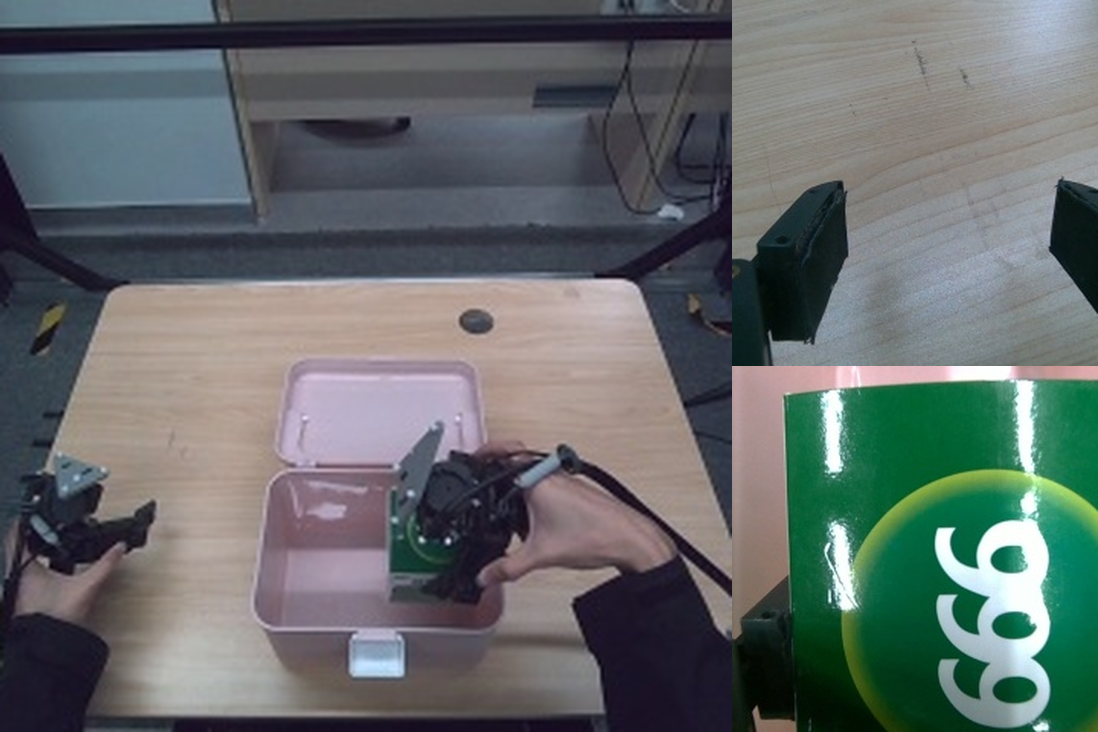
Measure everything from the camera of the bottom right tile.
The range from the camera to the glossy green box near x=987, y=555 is 0.061 meters.
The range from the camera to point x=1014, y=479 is 0.059 meters.
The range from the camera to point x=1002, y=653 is 0.062 meters.
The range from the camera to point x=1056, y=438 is 0.058 meters.
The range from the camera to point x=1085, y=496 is 0.059 meters.
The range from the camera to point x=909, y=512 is 0.062 meters.
